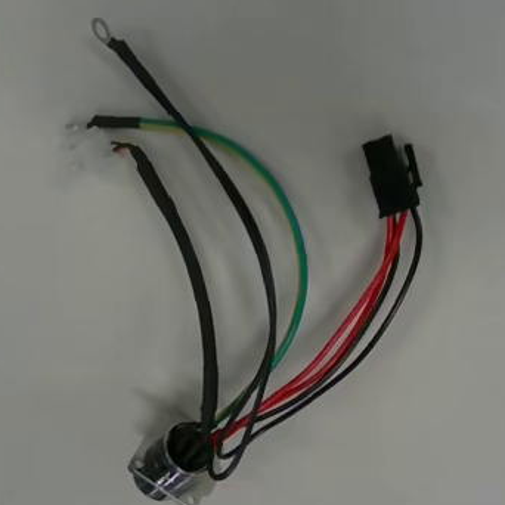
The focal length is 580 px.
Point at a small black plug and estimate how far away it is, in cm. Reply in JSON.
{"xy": [392, 177], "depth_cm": 18.3}
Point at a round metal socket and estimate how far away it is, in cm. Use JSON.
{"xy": [172, 476], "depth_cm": 22.0}
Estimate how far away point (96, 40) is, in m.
0.19
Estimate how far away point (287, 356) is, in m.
0.22
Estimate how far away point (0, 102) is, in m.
0.20
